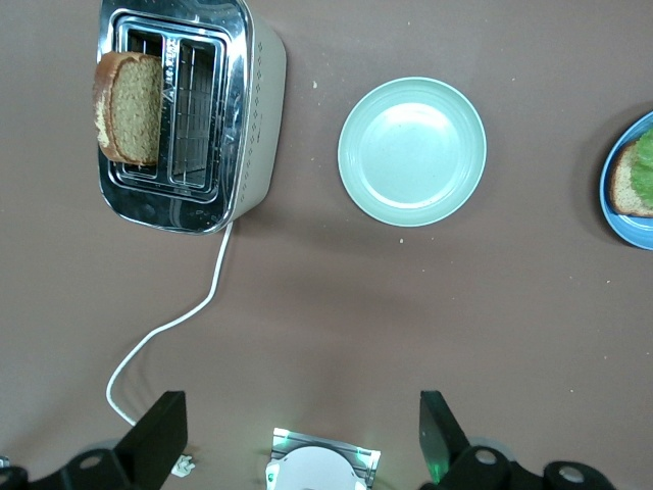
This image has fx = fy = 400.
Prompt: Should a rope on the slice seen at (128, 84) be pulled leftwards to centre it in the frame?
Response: no

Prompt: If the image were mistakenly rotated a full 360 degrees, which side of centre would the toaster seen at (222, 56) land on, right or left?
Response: left

